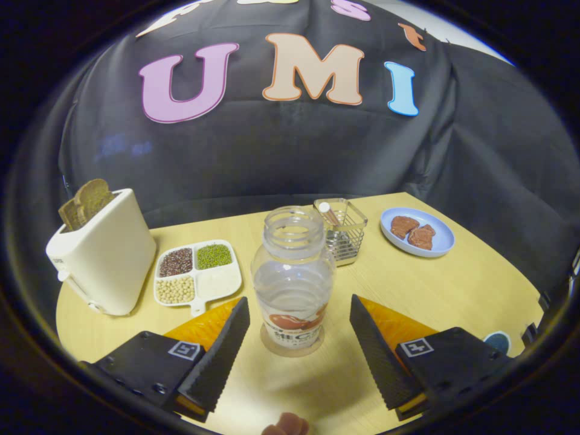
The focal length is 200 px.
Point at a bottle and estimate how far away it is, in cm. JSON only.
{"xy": [292, 266], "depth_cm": 12.2}
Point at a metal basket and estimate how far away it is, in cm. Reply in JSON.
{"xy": [343, 234], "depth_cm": 31.6}
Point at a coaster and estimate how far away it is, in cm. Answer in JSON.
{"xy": [287, 352], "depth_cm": 18.9}
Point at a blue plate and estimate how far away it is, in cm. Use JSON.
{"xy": [445, 237], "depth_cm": 40.9}
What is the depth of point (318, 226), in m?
0.122
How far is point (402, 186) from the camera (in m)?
0.785
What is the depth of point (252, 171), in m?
0.552
